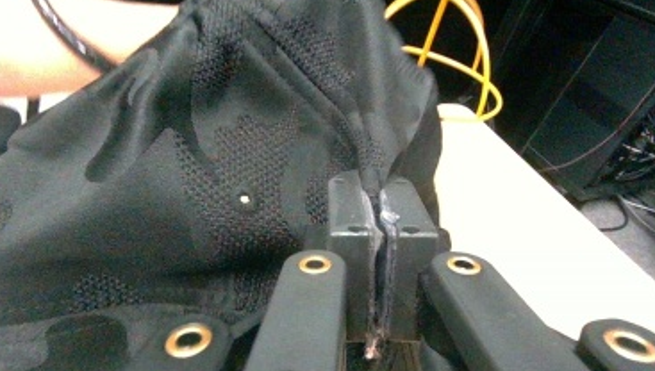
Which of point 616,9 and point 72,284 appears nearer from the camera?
point 72,284

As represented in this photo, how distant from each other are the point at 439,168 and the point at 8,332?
0.553 m

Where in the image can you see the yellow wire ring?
[450, 45]

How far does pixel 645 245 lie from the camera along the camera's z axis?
158.6 centimetres

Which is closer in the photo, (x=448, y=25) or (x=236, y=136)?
(x=236, y=136)

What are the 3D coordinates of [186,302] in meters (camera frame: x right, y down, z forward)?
(-0.044, 0.036, 0.119)

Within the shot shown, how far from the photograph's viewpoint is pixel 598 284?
0.467m

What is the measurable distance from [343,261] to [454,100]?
174.4 centimetres

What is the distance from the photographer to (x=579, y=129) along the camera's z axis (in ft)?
4.873

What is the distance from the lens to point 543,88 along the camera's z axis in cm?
145.0

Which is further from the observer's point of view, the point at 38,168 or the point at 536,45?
the point at 536,45

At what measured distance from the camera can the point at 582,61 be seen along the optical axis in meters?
1.315

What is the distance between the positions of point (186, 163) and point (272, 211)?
29 millimetres

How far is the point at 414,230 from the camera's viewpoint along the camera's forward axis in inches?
3.29

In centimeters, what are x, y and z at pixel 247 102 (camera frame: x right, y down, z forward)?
(-2.6, -2.7, 12.8)

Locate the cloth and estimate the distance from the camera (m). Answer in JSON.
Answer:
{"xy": [218, 168], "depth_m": 0.120}

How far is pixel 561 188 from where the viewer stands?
166.4cm

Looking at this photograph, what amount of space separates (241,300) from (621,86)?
1636 millimetres

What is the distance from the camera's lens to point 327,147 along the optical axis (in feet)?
0.439
